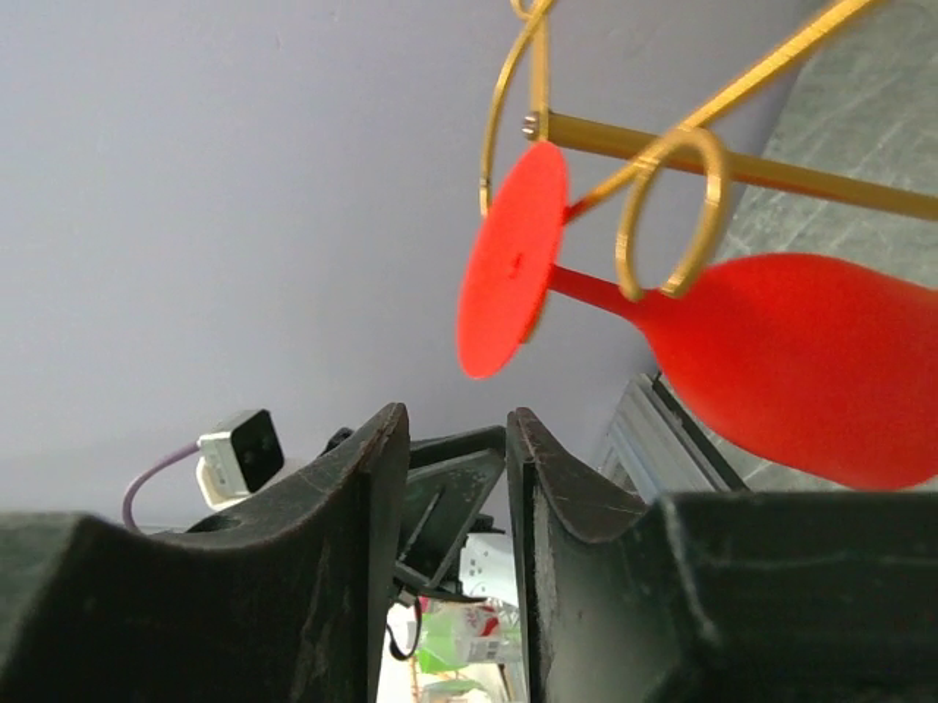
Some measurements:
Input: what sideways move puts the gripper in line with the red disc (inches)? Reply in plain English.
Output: That's 0.6 in right.
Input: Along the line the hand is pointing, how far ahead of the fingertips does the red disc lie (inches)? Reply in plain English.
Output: Around 2.1 in to go.
